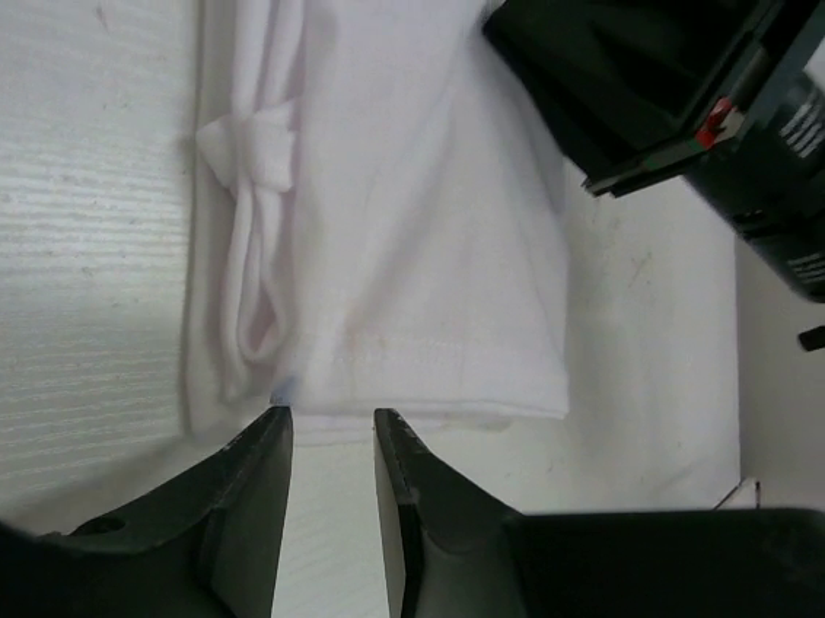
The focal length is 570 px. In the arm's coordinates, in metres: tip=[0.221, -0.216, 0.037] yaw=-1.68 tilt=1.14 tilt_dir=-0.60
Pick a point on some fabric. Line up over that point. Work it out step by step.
Fabric: pixel (385, 159)
Spot straight below the gripper: (308, 419)
Error right in the picture ≈ 0.025 m
Error up in the picture ≈ 0.078 m
Picture right, in the arm's axes = (cos(yaw), sin(yaw)) = (cos(-1.68), sin(-1.68)) = (-0.109, -0.994)
Picture up, in the arm's axes = (-sin(yaw), cos(yaw)) = (0.994, -0.109)
Move = error right × picture right + error up × picture up = 0.025 × (-0.109, -0.994) + 0.078 × (0.994, -0.109) = (0.075, -0.033) m
Target = tip + move = (0.221, -0.216) + (0.075, -0.033) = (0.296, -0.249) m
Distance to move = √(0.075² + (-0.033)²) = 0.082 m
Already lined up (within 0.02 m)? 0.082 ≥ 0.02, so no
